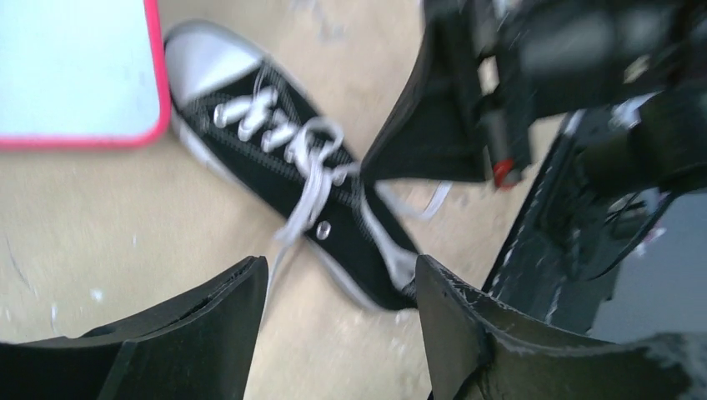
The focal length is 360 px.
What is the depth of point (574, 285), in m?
0.343
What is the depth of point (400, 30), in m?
0.352
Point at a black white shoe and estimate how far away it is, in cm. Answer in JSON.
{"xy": [248, 125], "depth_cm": 23.4}
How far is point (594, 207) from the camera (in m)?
0.370
